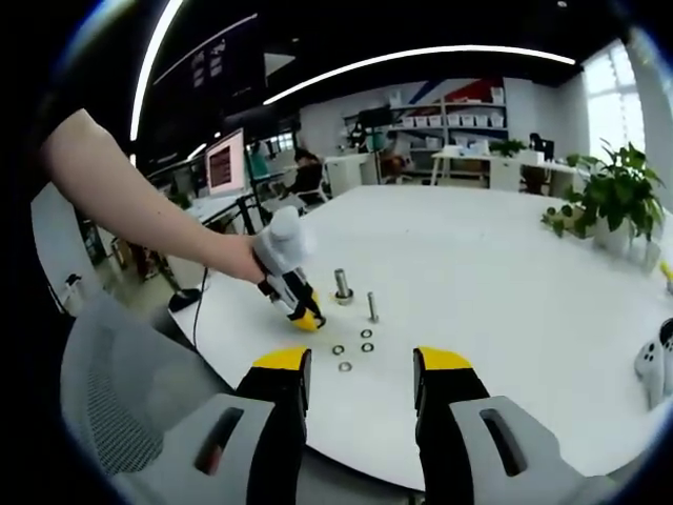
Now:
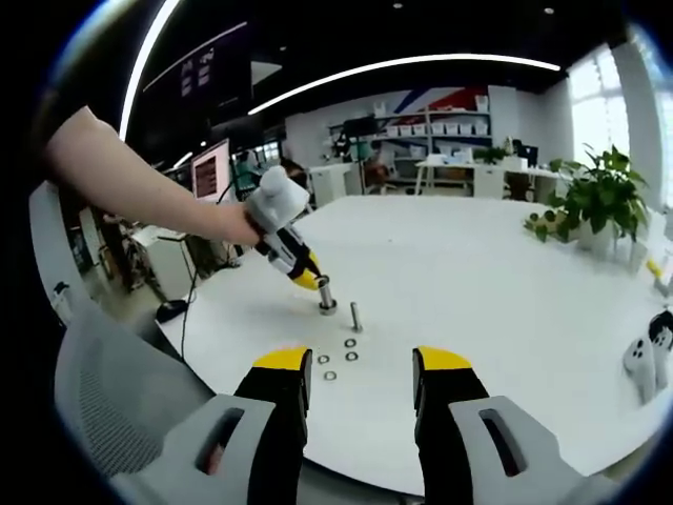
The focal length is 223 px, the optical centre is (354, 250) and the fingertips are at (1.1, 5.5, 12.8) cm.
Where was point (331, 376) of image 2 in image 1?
[346, 367]
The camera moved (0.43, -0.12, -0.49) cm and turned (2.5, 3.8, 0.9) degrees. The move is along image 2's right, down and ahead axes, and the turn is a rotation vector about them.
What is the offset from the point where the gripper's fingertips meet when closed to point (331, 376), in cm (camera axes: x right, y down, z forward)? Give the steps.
In image 1: (346, 367)
Lens distortion: too large to triangulate
Depth by eye ≈ 28.4 cm
Right of the camera ≈ -3.4 cm
Down from the camera ≈ 18.2 cm
Offset = (right, down, depth) − fingertips = (-3.4, 18.2, 28.4) − (1.1, 5.5, 12.8) = (-4.5, 12.7, 15.6) cm
Between the fingers? no
